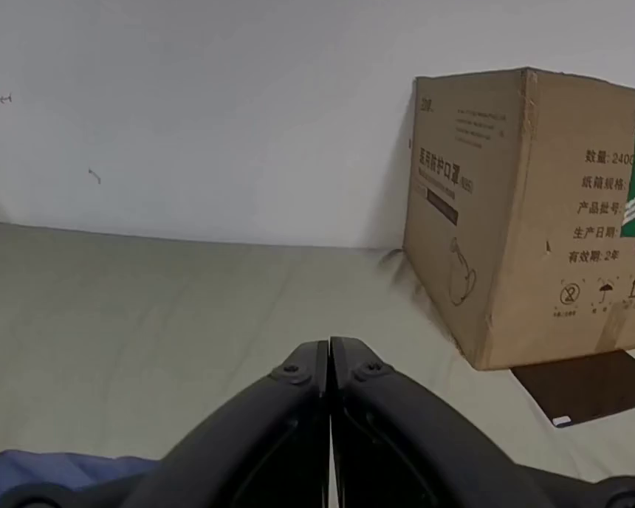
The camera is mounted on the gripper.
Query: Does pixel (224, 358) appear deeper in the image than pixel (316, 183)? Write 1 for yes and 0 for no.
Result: 0
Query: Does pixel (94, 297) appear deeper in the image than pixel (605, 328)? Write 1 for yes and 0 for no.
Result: 1
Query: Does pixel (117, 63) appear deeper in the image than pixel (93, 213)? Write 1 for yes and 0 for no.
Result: 0
